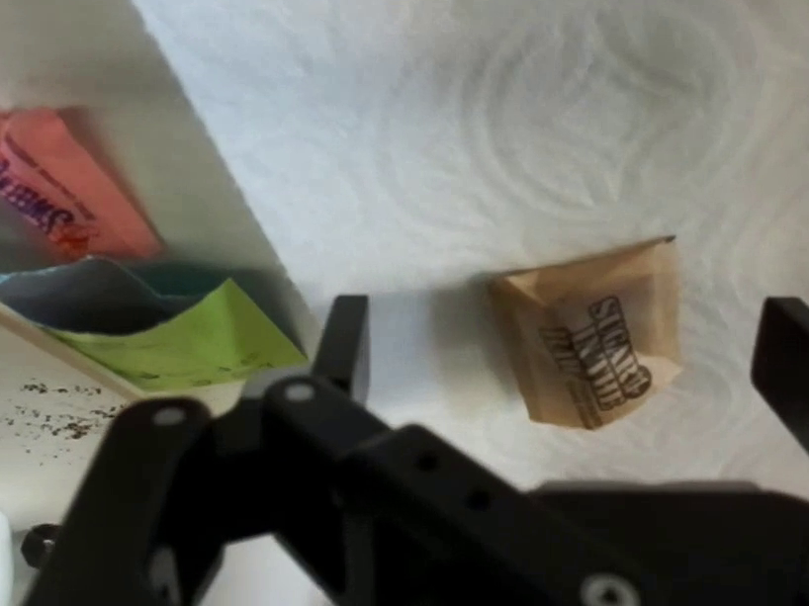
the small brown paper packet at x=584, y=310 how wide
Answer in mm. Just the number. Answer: 43
